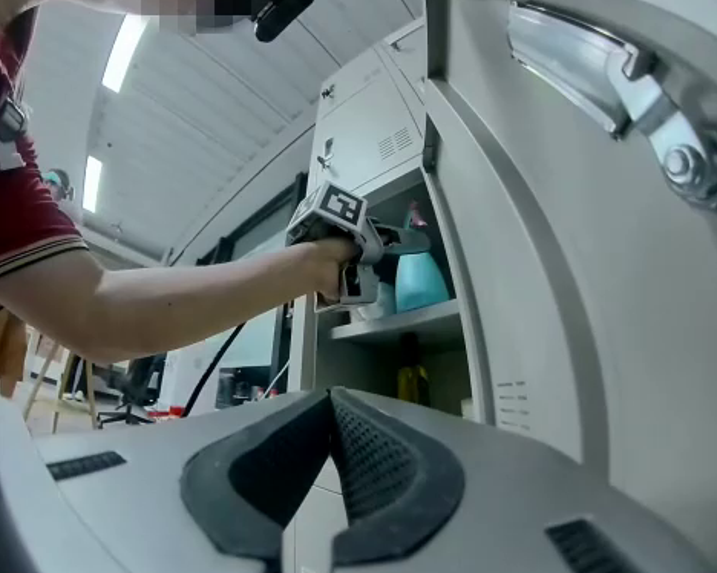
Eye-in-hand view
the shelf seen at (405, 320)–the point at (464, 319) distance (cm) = 11
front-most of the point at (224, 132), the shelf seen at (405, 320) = shelf seen at (405, 320)
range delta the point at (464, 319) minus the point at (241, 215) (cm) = -245
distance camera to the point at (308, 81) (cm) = 160
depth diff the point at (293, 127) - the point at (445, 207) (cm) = 162
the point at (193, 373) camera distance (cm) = 113
